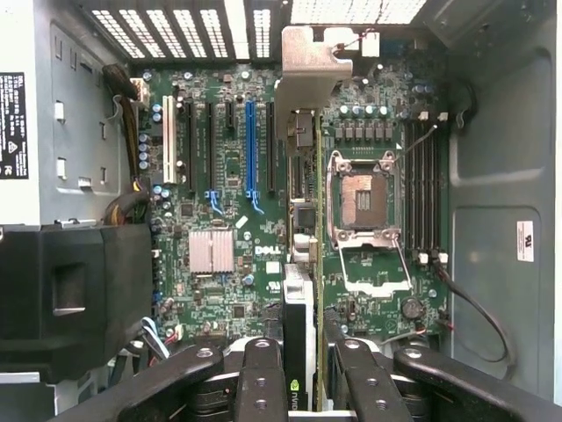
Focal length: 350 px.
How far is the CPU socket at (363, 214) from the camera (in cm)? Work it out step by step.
Physical size ≈ 8.7 cm
Opposite edges: (363, 159), (363, 244)
Size in pixels = 244 - 159 = 85 px
Distance from the camera = focal length · physical size / size in pixels = 350 · 8.7 / 85 = 35.8 cm
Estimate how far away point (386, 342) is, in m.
0.347
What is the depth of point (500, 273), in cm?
28.7
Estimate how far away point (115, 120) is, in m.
0.315
